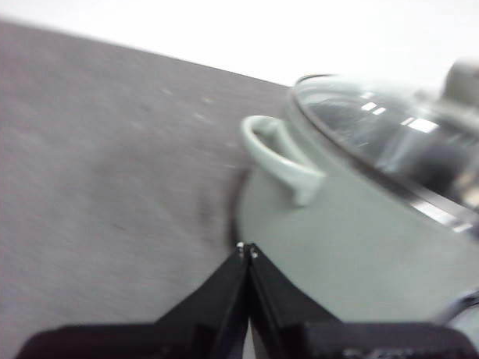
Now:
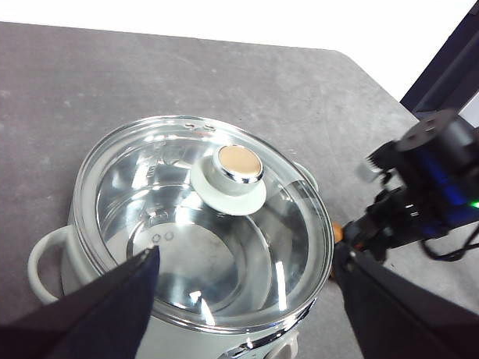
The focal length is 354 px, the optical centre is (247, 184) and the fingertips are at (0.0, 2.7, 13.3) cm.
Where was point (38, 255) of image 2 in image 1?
[253, 125]
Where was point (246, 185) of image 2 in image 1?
out of view
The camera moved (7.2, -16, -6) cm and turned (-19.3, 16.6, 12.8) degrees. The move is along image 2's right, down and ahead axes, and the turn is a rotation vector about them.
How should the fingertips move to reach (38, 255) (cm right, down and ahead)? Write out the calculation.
Same point in image 1: (253, 125)
Lens distortion: small
With the camera's turn undone = (253, 125) rotated by (19.3, -16.6, -12.8) degrees = (111, -3)
Disparity in y = -3 - 255 = -258 px
Pixels from centre = -3 - 184 = -187 px
Depth = (focal length * move down - pixels from centre * move ahead) / disparity = (354 * (-16) - (-187) * (-6)) / (-258) = (-5664 - 1122) / (-258) = -6786 / (-258) = 26.3 cm
Right of the camera = (x - centre x) * depth / focal length = (38 - 247) * 26.3 / 354 = -15.5 cm
Down from the camera = (y - centre y) * depth / focal length = (255 - 184) * 26.3 / 354 = 5.3 cm
Offset = (right, down, depth) - fingertips = (-15.5, 5.3, 26.3) - (0.0, 2.7, 13.3) = (-15.5, 2.6, 13.0) cm
Between the fingers? no
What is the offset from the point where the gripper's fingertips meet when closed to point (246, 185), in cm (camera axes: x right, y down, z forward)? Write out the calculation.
Same point in image 1: out of view, so can't triangulate
Depth by eye: about 28.6 cm
Right of the camera = (x - centre x) * depth / focal length = (246 - 247) * 28.6 / 354 = -0.1 cm
Down from the camera = (y - centre y) * depth / focal length = (185 - 184) * 28.6 / 354 = 0.1 cm
Offset = (right, down, depth) - fingertips = (-0.1, 0.1, 28.6) - (0.0, 2.7, 13.3) = (-0.1, -2.6, 15.3) cm
Between the fingers? no
